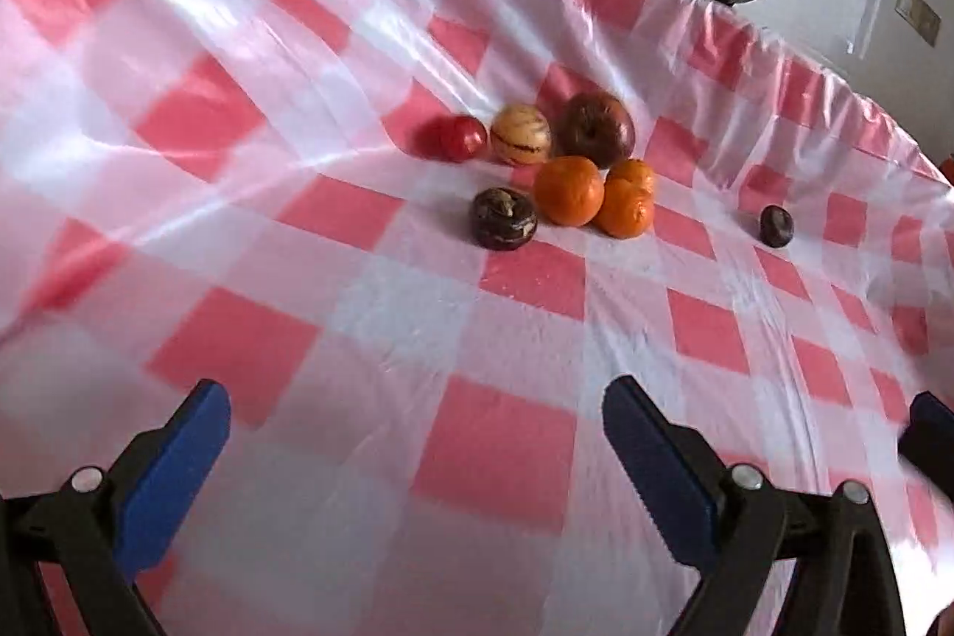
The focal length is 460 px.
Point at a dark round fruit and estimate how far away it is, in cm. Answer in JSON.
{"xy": [503, 216], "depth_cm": 24.2}
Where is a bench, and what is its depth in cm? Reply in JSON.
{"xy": [346, 346], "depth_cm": 18.4}
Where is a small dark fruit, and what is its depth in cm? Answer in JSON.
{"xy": [776, 226], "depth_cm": 31.8}
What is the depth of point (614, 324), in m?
0.22
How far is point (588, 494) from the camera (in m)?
0.14
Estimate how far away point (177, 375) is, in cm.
15.6
